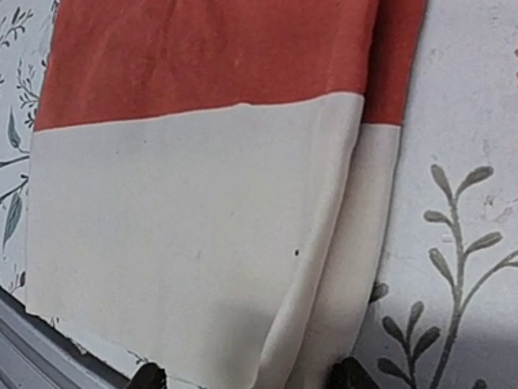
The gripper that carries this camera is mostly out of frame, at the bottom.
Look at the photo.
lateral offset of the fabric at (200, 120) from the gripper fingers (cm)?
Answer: Left by 1.3 centimetres.
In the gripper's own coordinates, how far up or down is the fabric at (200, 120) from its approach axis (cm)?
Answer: Up by 3.9 centimetres.
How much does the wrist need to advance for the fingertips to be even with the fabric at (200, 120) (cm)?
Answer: Around 5.8 centimetres.
